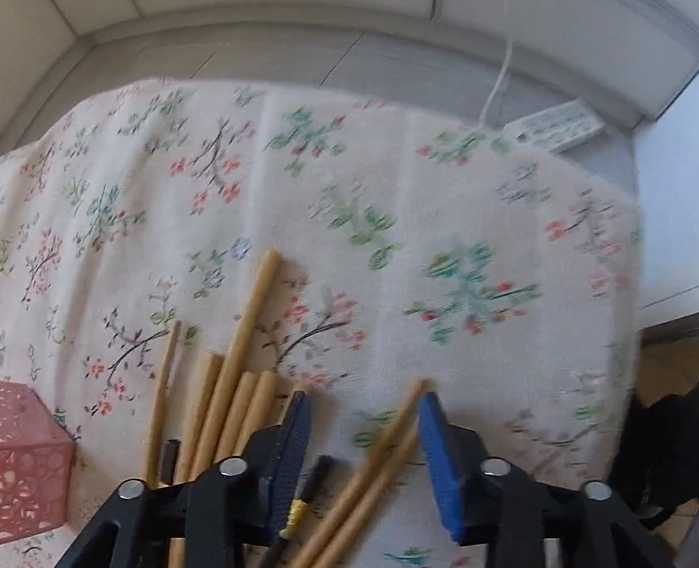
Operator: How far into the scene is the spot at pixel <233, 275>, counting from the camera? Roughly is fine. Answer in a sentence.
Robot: The z-distance from the camera to the spot at pixel <233, 275> is 0.15 m.
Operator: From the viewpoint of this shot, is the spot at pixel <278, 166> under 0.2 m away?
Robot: Yes.
